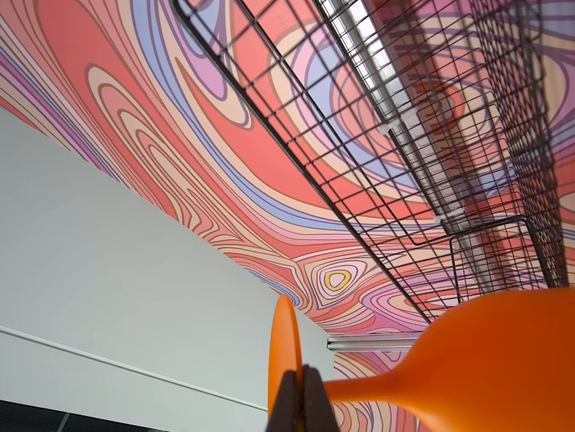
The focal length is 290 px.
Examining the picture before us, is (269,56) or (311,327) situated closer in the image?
(269,56)

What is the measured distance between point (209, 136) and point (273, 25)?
17.7cm

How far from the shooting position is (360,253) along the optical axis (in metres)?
0.549

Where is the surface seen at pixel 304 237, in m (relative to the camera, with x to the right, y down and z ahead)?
(0.032, 0.039, 0.554)

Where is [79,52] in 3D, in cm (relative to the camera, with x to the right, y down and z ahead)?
(-24.3, -18.0, 34.8)

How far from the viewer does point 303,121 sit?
35.4 centimetres

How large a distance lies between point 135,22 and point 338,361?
887 millimetres

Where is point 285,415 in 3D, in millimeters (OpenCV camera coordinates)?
(0, 47, 71)

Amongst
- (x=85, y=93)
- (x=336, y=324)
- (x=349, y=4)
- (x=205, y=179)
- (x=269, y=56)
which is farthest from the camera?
(x=336, y=324)

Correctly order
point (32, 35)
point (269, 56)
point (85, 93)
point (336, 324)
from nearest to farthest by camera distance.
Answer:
1. point (269, 56)
2. point (32, 35)
3. point (85, 93)
4. point (336, 324)

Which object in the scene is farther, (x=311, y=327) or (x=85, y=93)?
(x=311, y=327)

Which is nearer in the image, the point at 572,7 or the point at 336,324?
the point at 572,7

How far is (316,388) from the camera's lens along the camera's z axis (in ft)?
0.262

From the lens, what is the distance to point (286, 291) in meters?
0.757

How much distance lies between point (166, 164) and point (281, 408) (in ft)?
1.532

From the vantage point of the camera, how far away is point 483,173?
1.138 ft

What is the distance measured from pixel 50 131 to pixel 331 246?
50.2 cm

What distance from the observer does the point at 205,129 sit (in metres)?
0.401

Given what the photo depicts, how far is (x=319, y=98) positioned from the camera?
12.79 inches

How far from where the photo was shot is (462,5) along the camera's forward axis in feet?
0.762

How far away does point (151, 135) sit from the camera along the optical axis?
0.433m

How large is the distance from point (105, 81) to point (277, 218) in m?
0.310

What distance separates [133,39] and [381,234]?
16.71 inches
